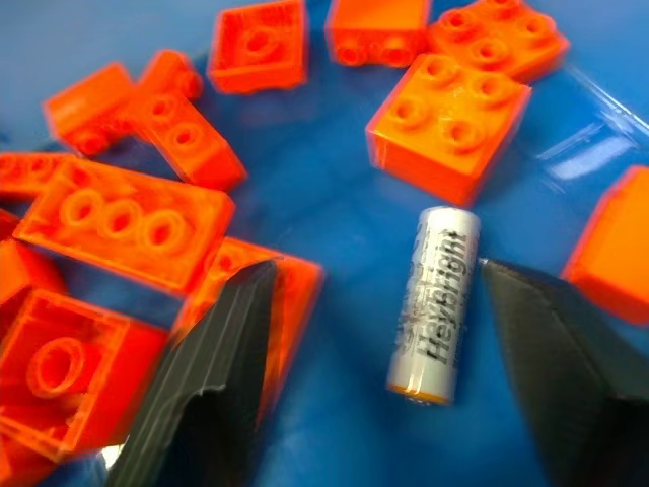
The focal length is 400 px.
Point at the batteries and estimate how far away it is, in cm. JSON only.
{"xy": [433, 301], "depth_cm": 9.7}
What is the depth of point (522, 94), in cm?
10.9
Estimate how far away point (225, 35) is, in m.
0.140
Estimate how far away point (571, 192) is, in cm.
11.4
